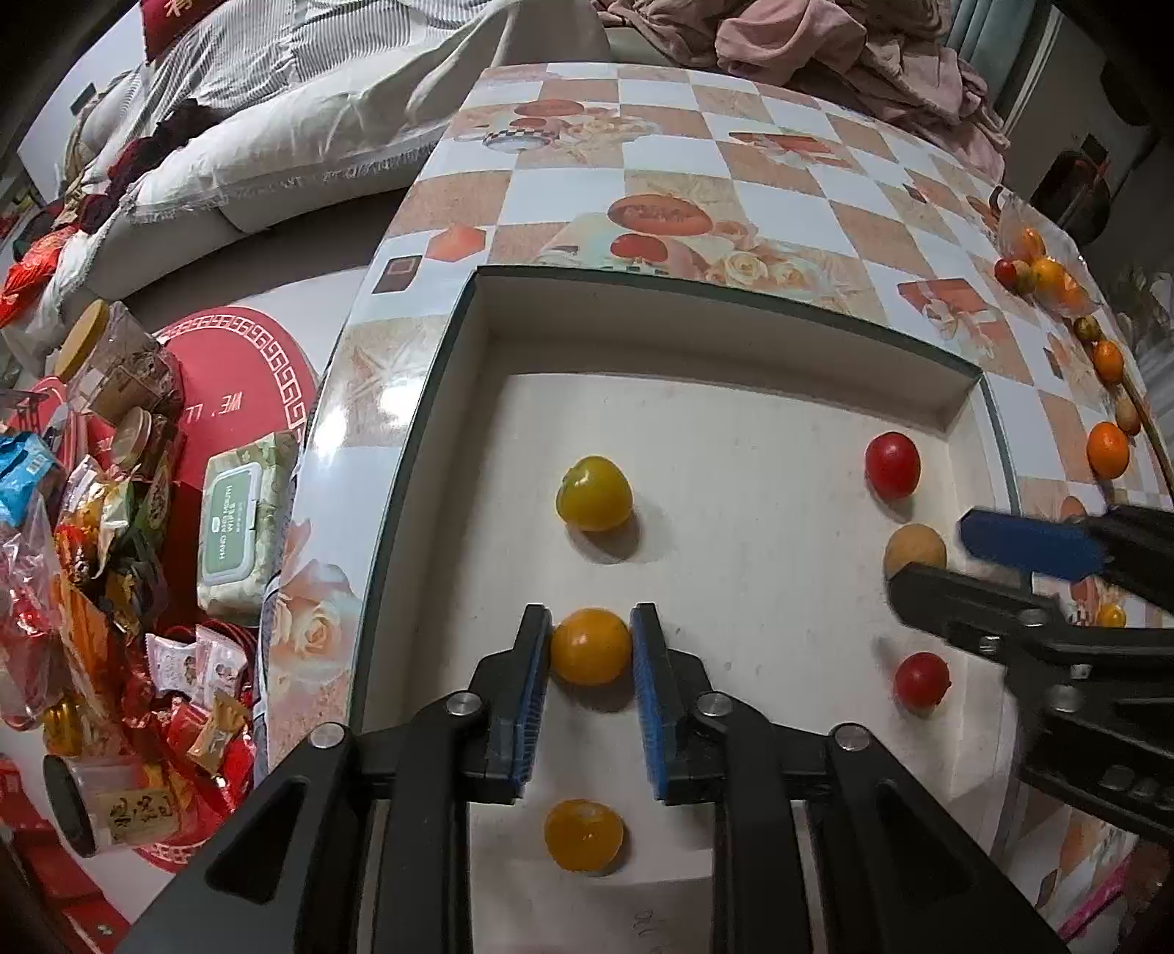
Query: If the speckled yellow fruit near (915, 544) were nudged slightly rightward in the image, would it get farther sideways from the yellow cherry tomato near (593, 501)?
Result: yes
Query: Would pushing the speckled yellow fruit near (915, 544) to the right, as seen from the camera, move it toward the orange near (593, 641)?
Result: no
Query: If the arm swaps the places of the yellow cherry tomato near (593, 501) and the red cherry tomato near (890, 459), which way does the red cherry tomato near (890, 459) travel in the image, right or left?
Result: left
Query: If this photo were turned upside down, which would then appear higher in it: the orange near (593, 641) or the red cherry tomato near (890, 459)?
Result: the orange
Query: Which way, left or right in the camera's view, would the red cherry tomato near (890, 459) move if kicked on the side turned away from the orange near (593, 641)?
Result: left
